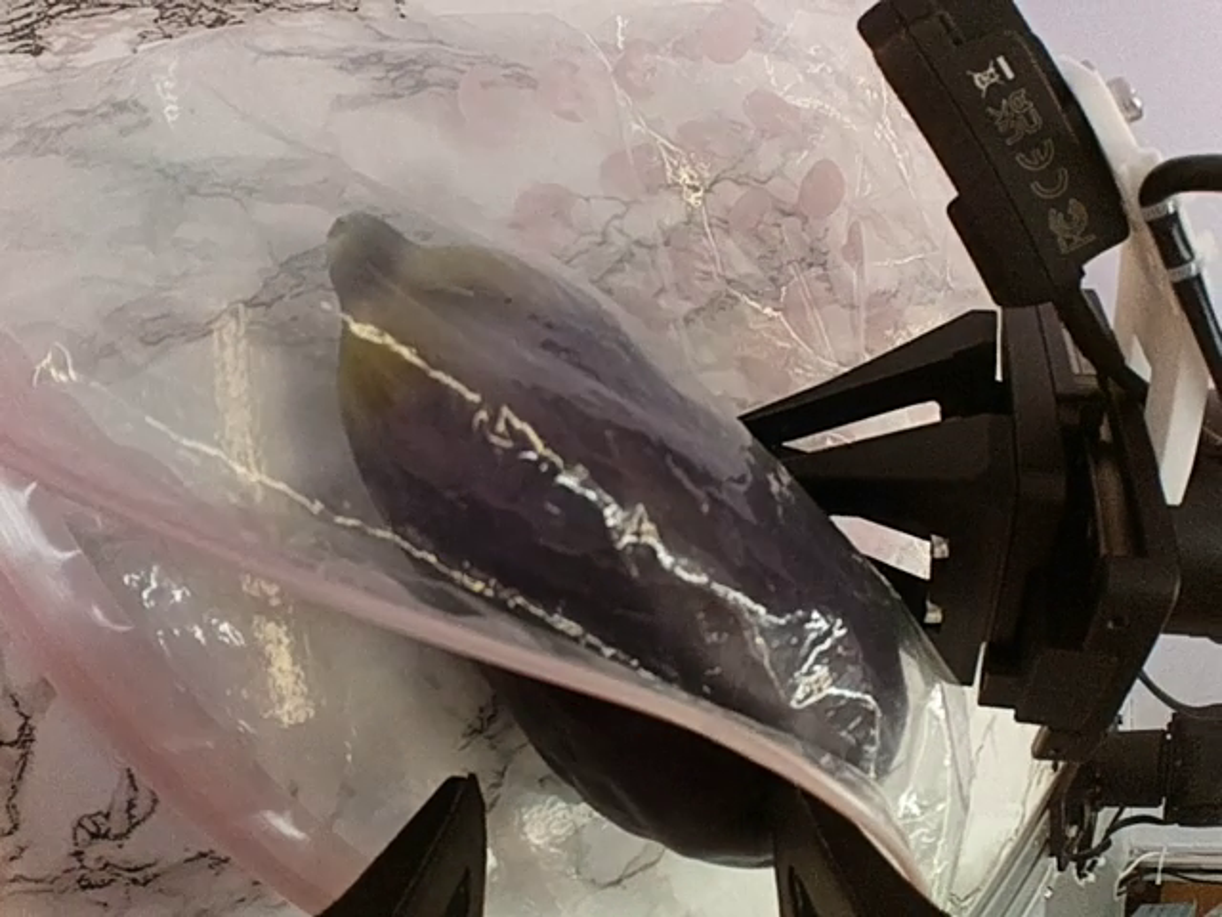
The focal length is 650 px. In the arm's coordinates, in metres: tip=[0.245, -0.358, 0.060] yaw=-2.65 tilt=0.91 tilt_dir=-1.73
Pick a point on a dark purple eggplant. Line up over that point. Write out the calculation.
Dark purple eggplant: at (562, 486)
Where the gripper would land: (573, 789)
Offset right in the picture ≈ -0.012 m
Offset up in the picture ≈ 0.051 m
Picture right, in the arm's axes = (cos(yaw), sin(yaw)) = (cos(-2.65), sin(-2.65)) = (-0.882, -0.472)
Picture up, in the arm's axes = (-sin(yaw), cos(yaw)) = (0.472, -0.882)
Move = offset right × picture right + offset up × picture up = -0.012 × (-0.882, -0.472) + 0.051 × (0.472, -0.882) = (0.035, -0.039) m
Target = tip + move = (0.245, -0.358) + (0.035, -0.039) = (0.280, -0.397) m
Length of the move = √(0.035² + (-0.039)²) = 0.052 m
Lined up before moving (within 0.02 m)? 0.052 ≥ 0.02, so no
